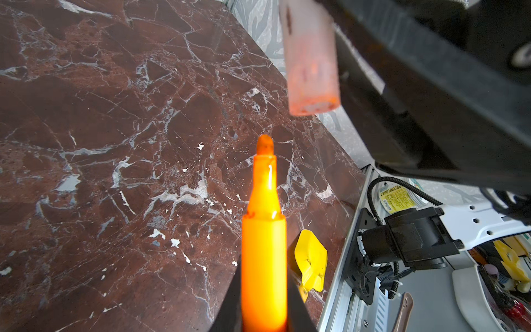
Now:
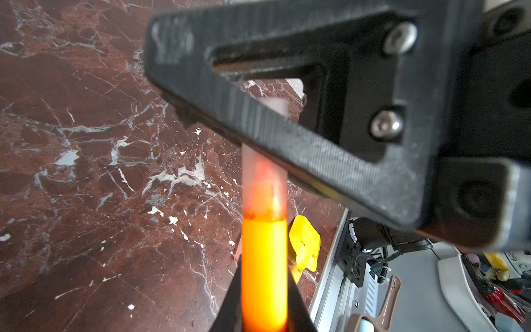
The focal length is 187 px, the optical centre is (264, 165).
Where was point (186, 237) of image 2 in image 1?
[188, 260]
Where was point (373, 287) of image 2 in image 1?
[384, 304]
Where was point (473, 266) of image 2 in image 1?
[491, 277]
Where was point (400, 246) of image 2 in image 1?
[411, 263]
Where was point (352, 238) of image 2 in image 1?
[360, 252]
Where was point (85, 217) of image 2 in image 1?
[86, 245]
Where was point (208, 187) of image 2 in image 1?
[211, 205]
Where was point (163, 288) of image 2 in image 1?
[164, 317]
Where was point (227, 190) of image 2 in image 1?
[231, 207]
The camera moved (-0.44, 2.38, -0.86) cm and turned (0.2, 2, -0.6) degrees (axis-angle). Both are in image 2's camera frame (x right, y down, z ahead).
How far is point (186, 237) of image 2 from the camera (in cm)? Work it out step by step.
In image 1: (188, 260)
Lens distortion: small, but non-square pixels can throw off triangulation
Depth by eye ≈ 22.8 cm
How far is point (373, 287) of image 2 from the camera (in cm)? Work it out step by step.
In image 1: (384, 304)
Lens distortion: small, but non-square pixels can throw off triangulation
Depth by eye ≈ 37.4 cm
